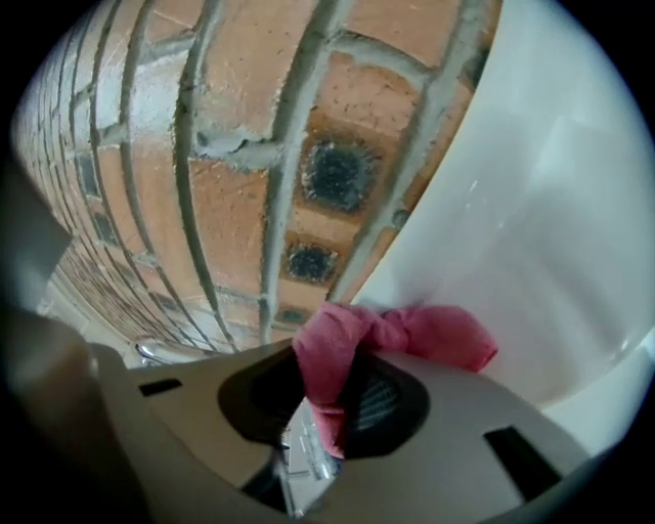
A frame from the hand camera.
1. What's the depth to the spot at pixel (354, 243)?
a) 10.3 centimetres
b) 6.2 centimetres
a) 10.3 centimetres
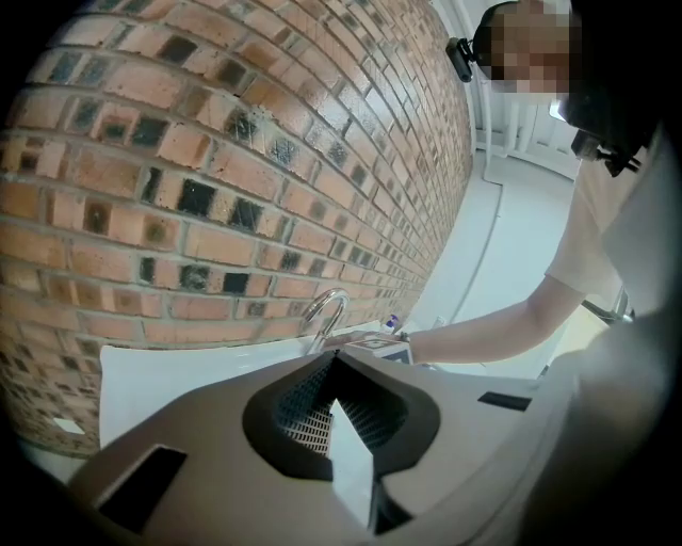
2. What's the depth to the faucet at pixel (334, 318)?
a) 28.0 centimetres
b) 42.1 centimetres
b) 42.1 centimetres
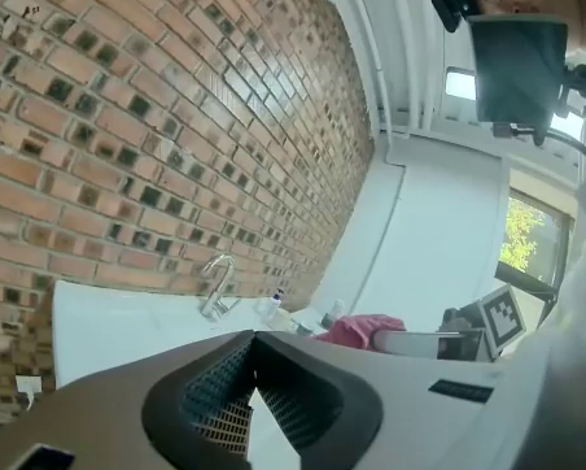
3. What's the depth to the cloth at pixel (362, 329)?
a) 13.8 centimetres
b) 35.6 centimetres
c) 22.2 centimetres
c) 22.2 centimetres
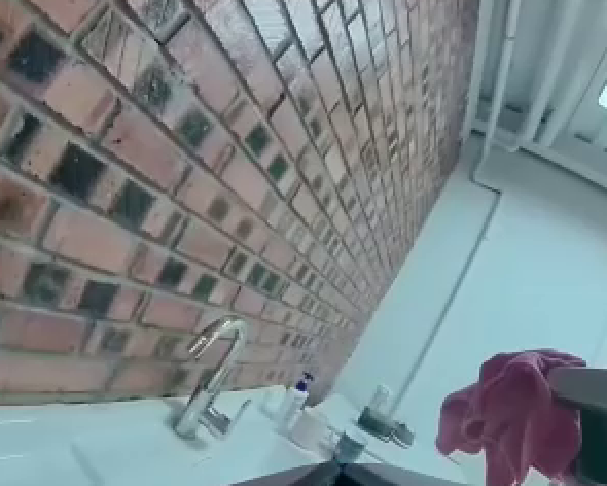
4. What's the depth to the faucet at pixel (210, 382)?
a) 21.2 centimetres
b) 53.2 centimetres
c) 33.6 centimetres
b) 53.2 centimetres
